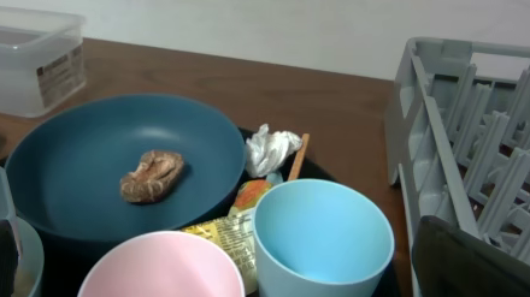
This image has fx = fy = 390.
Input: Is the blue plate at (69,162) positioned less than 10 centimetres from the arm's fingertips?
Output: no
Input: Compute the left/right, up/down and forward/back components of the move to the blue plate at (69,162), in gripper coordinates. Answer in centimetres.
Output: left: 14.3 centimetres, down: 13.4 centimetres, forward: 25.1 centimetres
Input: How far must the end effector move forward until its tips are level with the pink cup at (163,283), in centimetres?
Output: 8.3 centimetres
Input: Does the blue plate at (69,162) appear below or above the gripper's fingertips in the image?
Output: above
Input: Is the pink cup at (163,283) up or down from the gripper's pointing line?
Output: down
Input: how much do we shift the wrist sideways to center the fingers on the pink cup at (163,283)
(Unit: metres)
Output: left: 0.029 metres
